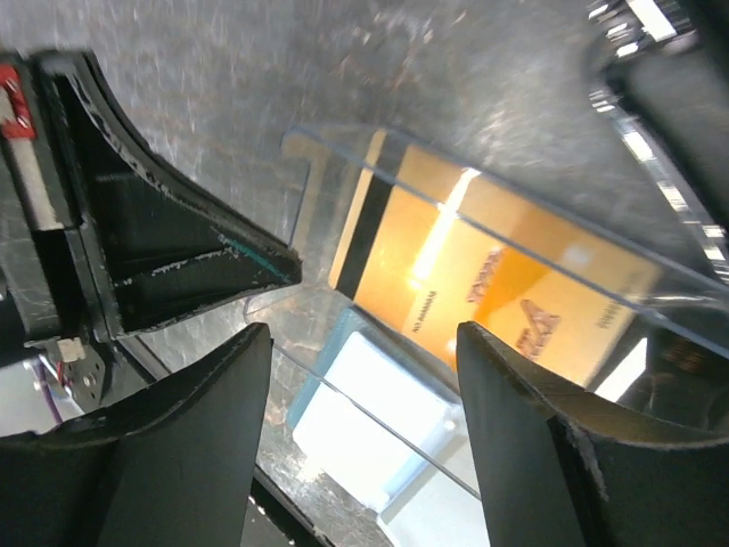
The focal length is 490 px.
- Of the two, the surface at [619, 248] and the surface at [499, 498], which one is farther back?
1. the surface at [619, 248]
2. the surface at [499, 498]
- 1. the surface at [619, 248]
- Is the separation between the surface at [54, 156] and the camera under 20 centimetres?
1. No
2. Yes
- 2. Yes
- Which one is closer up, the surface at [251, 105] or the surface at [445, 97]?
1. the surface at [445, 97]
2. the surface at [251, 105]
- 1. the surface at [445, 97]
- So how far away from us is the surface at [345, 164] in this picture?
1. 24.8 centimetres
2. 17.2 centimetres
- 1. 24.8 centimetres
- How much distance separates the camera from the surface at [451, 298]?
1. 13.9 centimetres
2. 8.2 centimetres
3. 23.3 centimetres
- 3. 23.3 centimetres
